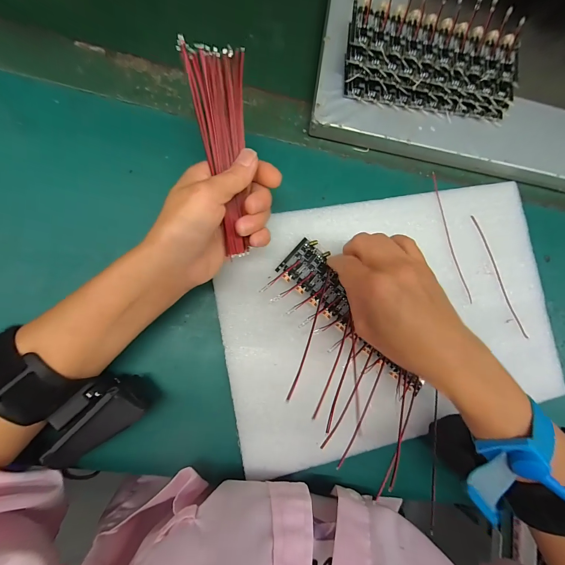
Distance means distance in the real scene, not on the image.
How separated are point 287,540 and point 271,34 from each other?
43.4 cm

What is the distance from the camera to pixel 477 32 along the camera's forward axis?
266mm

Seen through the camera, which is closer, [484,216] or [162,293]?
[162,293]

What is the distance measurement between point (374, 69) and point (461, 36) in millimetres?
94

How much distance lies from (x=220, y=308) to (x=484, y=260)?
256mm

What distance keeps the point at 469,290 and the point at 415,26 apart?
0.25m

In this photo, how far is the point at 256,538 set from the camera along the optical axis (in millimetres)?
164

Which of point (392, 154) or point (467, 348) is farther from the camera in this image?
point (392, 154)

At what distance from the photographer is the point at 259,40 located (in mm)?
295

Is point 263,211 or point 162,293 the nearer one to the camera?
point 162,293

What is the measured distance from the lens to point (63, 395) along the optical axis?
181 millimetres

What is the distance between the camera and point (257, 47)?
11.51 inches

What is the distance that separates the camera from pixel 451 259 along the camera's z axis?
0.896 feet

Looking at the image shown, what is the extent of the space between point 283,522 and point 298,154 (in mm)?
291

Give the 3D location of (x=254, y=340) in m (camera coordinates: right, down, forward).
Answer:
(-0.024, 0.049, 0.241)

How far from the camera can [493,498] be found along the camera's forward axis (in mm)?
166

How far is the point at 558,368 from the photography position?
279mm

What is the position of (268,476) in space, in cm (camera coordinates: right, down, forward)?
(-1.1, 15.7, 23.0)

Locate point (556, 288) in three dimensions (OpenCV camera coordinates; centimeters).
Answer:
(29.0, 0.6, 30.1)

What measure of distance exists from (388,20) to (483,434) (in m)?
0.34

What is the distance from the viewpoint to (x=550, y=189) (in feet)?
1.03
